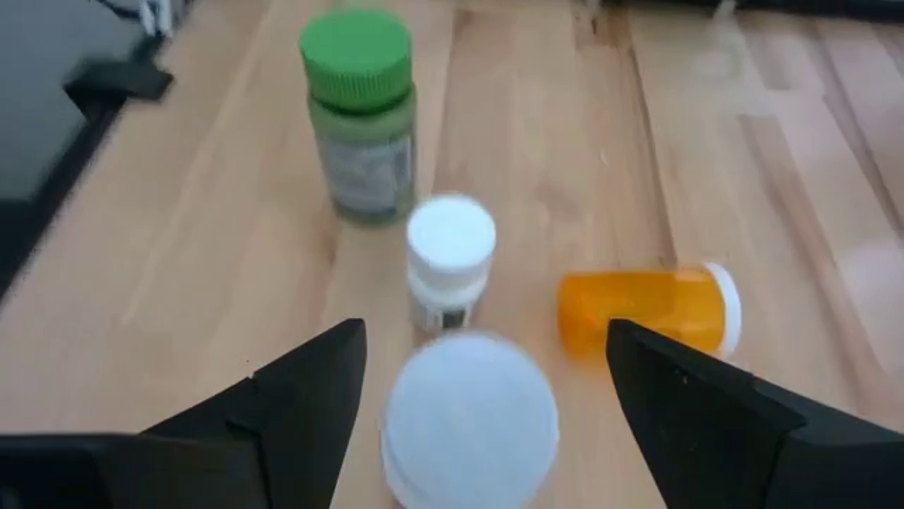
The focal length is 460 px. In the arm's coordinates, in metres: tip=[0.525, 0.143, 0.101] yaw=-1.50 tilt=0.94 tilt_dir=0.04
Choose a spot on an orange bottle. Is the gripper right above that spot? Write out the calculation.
Orange bottle: at (643, 307)
Spot straight below the gripper: (489, 352)
Offset right in the picture ≈ 0.076 m
Offset up in the picture ≈ 0.045 m
Picture right, in the arm's axes = (cos(yaw), sin(yaw)) = (cos(-1.50), sin(-1.50)) = (0.071, -0.997)
Picture up, in the arm's axes = (-sin(yaw), cos(yaw)) = (0.997, 0.071)
Move = offset right × picture right + offset up × picture up = 0.076 × (0.071, -0.997) + 0.045 × (0.997, 0.071) = (0.050, -0.073) m
New position = tip + move = (0.525, 0.143) + (0.050, -0.073) = (0.575, 0.070) m
Length of the move = √(0.050² + (-0.073)²) = 0.088 m
Lined up (within 0.02 m)? 0.088 ≥ 0.02, so no
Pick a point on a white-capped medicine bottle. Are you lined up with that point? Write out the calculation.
White-capped medicine bottle: at (466, 416)
Spot straight below the gripper: (489, 352)
Offset right in the picture ≈ -0.006 m
Offset up in the picture ≈ -0.017 m
Picture right, in the arm's axes = (cos(yaw), sin(yaw)) = (cos(-1.50), sin(-1.50)) = (0.071, -0.997)
Picture up, in the arm's axes = (-sin(yaw), cos(yaw)) = (0.997, 0.071)
Move = offset right × picture right + offset up × picture up = -0.006 × (0.071, -0.997) + (-0.017) × (0.997, 0.071) = (-0.017, 0.005) m
New position = tip + move = (0.525, 0.143) + (-0.017, 0.005) = (0.508, 0.148) m
Length of the move = √((-0.017)² + 0.005²) = 0.018 m
Lined up (within 0.02 m)? 0.018 < 0.02, so yes
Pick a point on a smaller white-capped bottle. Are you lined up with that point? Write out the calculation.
Smaller white-capped bottle: at (451, 262)
Spot straight below the gripper: (489, 352)
Offset right in the picture ≈ -0.009 m
Offset up in the picture ≈ 0.045 m
Picture right, in the arm's axes = (cos(yaw), sin(yaw)) = (cos(-1.50), sin(-1.50)) = (0.071, -0.997)
Picture up, in the arm's axes = (-sin(yaw), cos(yaw)) = (0.997, 0.071)
Move = offset right × picture right + offset up × picture up = -0.009 × (0.071, -0.997) + 0.045 × (0.997, 0.071) = (0.044, 0.012) m
New position = tip + move = (0.525, 0.143) + (0.044, 0.012) = (0.569, 0.155) m
Length of the move = √(0.044² + 0.012²) = 0.046 m
Lined up (within 0.02 m)? 0.046 ≥ 0.02, so no
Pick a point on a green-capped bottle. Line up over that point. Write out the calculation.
Green-capped bottle: at (359, 115)
Spot straight below the gripper: (489, 352)
Offset right in the picture ≈ -0.047 m
Offset up in the picture ≈ 0.107 m
Picture right, in the arm's axes = (cos(yaw), sin(yaw)) = (cos(-1.50), sin(-1.50)) = (0.071, -0.997)
Picture up, in the arm's axes = (-sin(yaw), cos(yaw)) = (0.997, 0.071)
Move = offset right × picture right + offset up × picture up = -0.047 × (0.071, -0.997) + 0.107 × (0.997, 0.071) = (0.103, 0.054) m
New position = tip + move = (0.525, 0.143) + (0.103, 0.054) = (0.628, 0.197) m
Length of the move = √(0.103² + 0.054²) = 0.116 m
Already lined up (within 0.02 m)? 0.116 ≥ 0.02, so no
